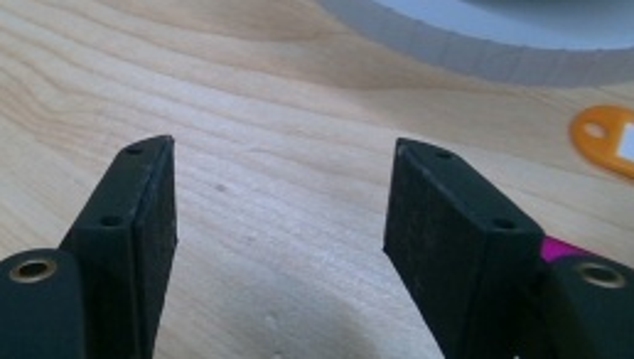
From the lens, the point at [232, 281] is about 131 mm away.
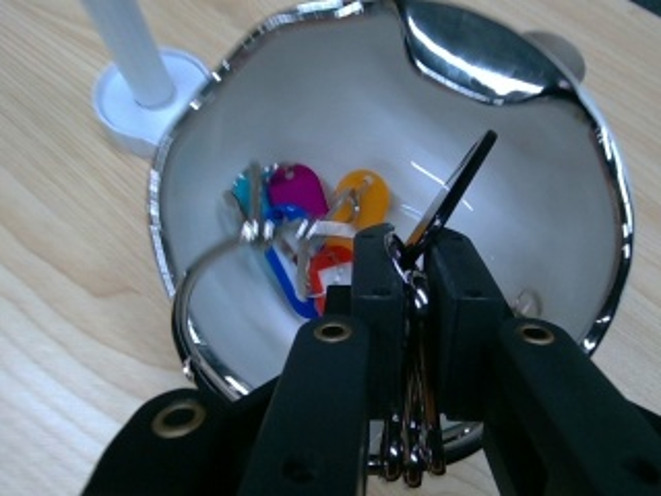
From the lens, the shiny apple-shaped bowl at pixel [595, 176] is about 111 mm away.
